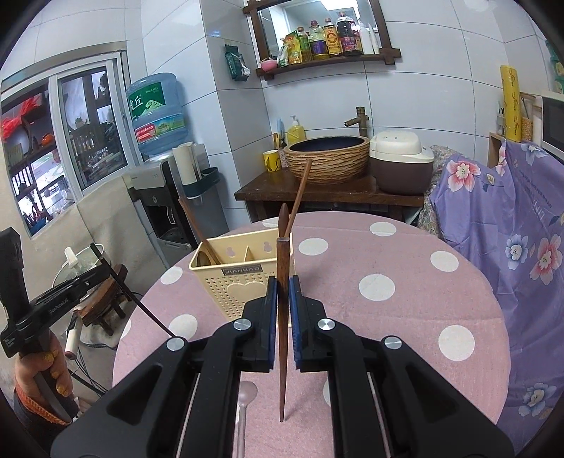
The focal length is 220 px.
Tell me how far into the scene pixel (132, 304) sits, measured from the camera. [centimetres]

57.8 cm.

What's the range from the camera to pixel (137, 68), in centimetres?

77.3 cm.

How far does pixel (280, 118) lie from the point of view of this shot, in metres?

1.114 m.

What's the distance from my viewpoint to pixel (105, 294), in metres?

0.450 m.

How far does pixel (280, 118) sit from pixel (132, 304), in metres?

1.144 m.

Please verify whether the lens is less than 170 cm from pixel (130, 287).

Yes.

